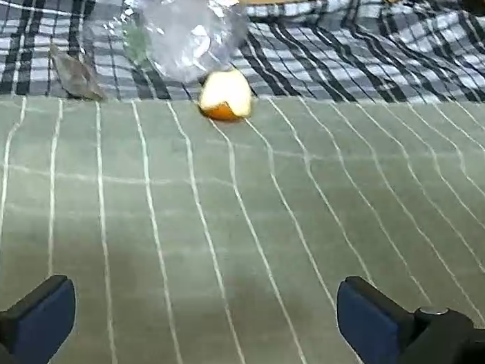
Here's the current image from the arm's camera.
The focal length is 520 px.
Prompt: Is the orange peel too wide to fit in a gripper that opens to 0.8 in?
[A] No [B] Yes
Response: B

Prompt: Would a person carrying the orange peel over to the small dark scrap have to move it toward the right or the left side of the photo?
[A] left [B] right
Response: A

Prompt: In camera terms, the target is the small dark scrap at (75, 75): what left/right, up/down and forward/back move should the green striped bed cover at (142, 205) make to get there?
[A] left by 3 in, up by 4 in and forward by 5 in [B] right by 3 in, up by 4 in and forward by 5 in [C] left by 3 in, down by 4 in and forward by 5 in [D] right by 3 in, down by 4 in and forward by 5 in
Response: A

